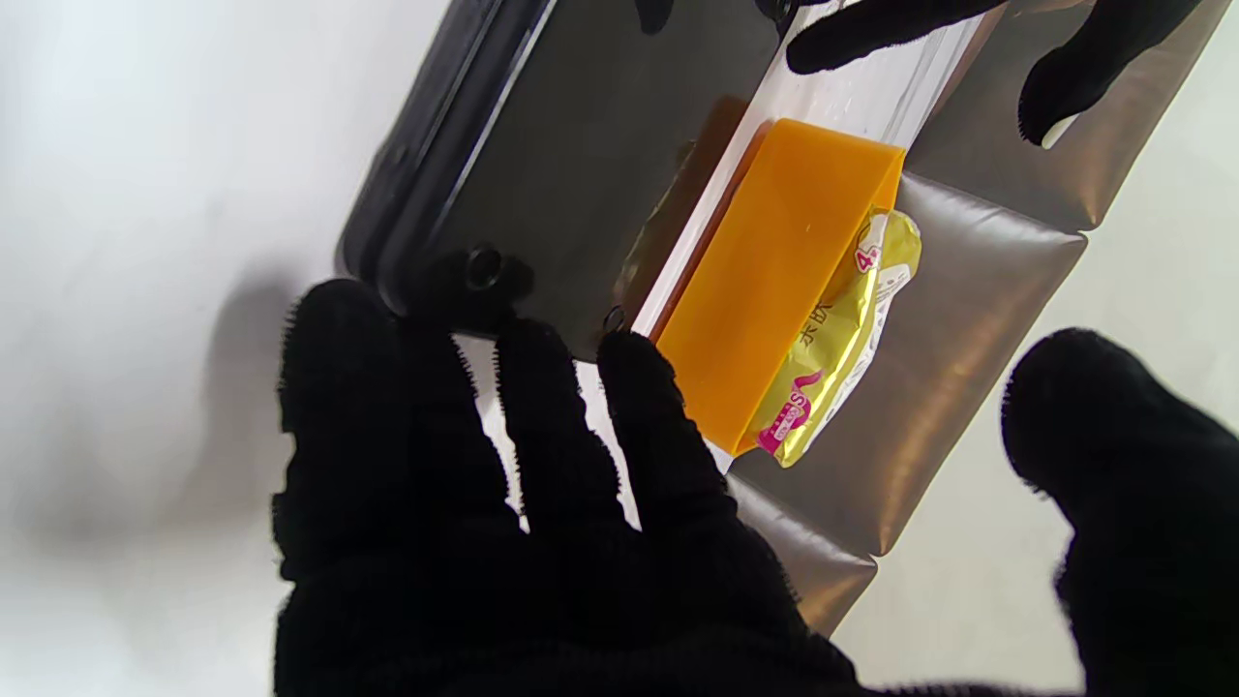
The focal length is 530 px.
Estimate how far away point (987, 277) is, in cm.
54.1
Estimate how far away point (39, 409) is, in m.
0.090
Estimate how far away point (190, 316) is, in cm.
10.2
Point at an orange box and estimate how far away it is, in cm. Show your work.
Position in the image: (824, 172)
Endpoints: (707, 247), (816, 301)
Apparent span = √((816 − 707)² + (301 − 247)²) = 122 px
Real span ≈ 5.8 cm
Distance from the camera = focal length × real span / apparent span = 530 × 5.8 / 122 = 25.2 cm
